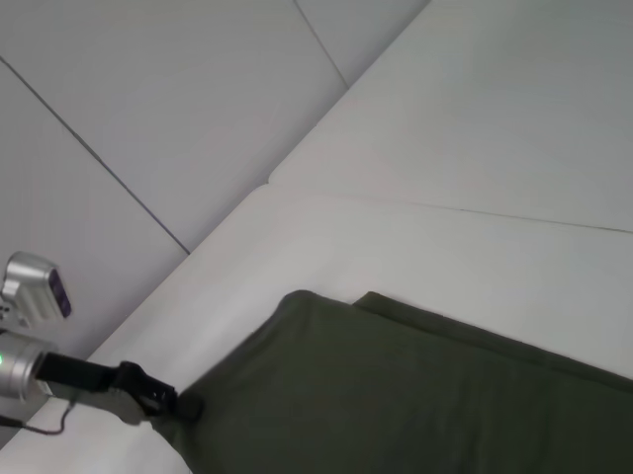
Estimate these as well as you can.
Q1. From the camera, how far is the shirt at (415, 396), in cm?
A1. The depth is 44.1 centimetres.

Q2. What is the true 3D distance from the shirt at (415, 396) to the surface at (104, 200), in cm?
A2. About 54.3 centimetres, straight-line.

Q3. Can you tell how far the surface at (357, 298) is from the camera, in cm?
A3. Around 56.1 centimetres.

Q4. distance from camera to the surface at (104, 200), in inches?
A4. Roughly 31.9 inches from the viewpoint.

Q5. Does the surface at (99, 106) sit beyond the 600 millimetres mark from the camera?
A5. yep

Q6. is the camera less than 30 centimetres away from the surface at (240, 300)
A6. nope

